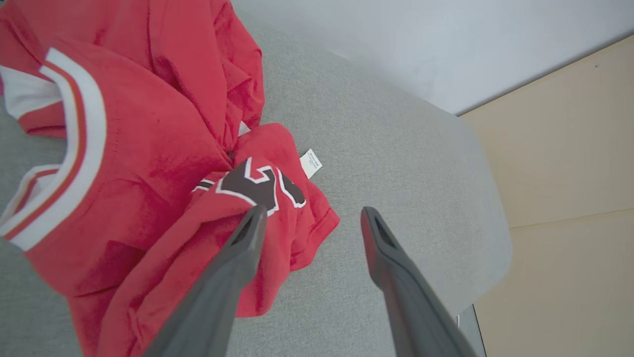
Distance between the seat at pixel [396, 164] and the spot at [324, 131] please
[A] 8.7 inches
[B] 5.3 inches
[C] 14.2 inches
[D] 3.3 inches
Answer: [B]
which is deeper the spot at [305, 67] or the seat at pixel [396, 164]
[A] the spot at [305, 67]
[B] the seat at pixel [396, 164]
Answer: [B]
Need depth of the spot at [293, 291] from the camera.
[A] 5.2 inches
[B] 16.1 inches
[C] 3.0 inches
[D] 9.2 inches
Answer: [D]
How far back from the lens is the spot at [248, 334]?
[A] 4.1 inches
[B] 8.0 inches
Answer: [B]
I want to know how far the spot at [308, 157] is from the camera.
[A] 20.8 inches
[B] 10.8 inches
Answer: [B]
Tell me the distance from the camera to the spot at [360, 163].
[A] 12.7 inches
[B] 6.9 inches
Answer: [A]
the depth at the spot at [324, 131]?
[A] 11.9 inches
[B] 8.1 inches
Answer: [A]
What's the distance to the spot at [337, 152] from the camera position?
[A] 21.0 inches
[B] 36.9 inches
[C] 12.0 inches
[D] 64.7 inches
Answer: [C]
